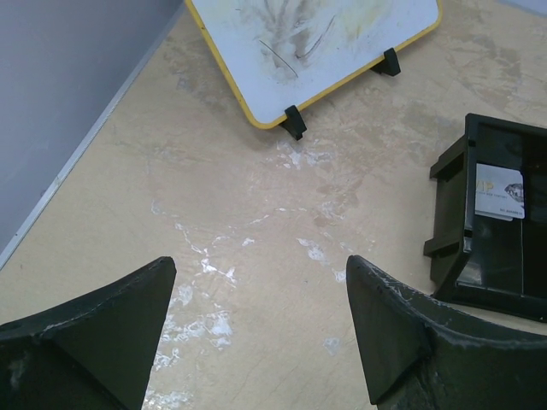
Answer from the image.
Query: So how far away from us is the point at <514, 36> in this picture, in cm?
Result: around 45 cm
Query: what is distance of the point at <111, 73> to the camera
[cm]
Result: around 40 cm
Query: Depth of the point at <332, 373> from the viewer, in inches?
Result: around 13 in
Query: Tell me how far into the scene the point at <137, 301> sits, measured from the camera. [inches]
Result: around 4 in
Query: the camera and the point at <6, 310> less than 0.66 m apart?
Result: yes
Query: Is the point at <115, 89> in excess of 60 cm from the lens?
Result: no
